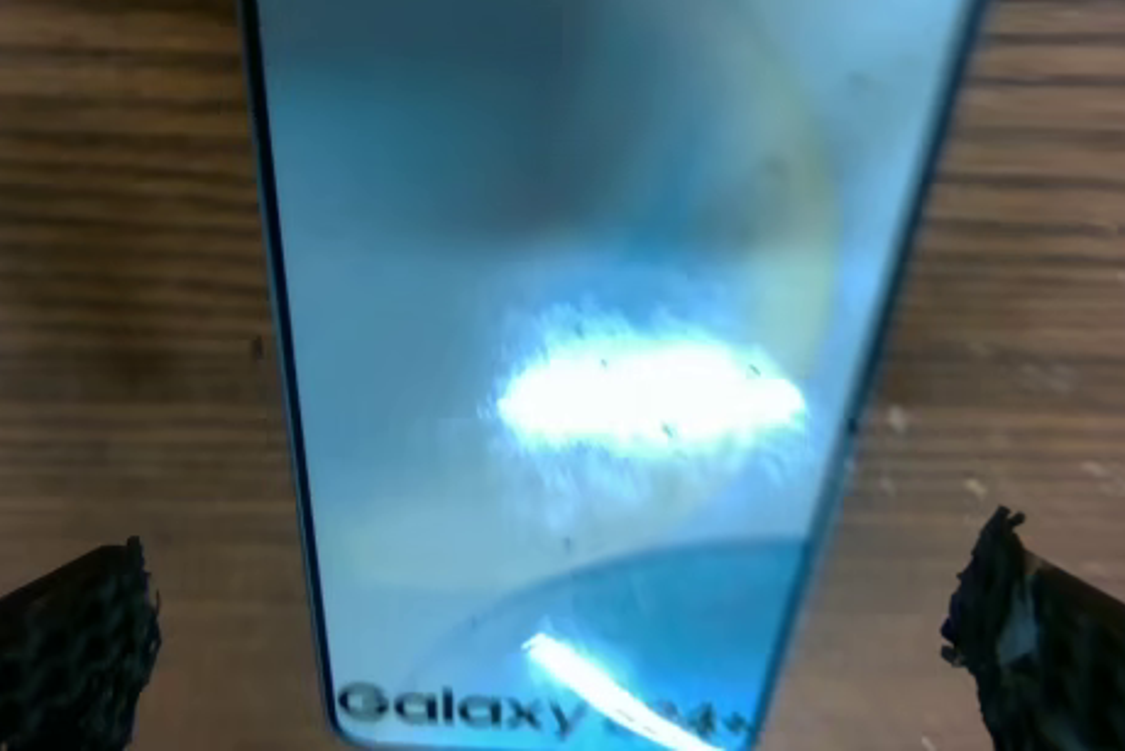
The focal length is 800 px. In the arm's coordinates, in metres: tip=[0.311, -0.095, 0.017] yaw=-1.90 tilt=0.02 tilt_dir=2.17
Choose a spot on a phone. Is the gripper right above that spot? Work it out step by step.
Phone: at (605, 69)
Spot straight below the gripper: (529, 461)
Gap right in the image ≈ 0.008 m
Gap up in the image ≈ 0.057 m
Image right, in the arm's axes = (cos(yaw), sin(yaw)) = (cos(-1.90), sin(-1.90)) = (-0.323, -0.946)
Image up, in the arm's axes = (-sin(yaw), cos(yaw)) = (0.946, -0.323)
Move = gap right · image right + gap up · image up = 0.008 · (-0.323, -0.946) + 0.057 · (0.946, -0.323) = (0.051, -0.026) m
Target = tip + move = (0.311, -0.095) + (0.051, -0.026) = (0.362, -0.121) m
Length of the move = √(0.051² + (-0.026)²) = 0.057 m
Lined up (within 0.02 m)? 0.057 ≥ 0.02, so no
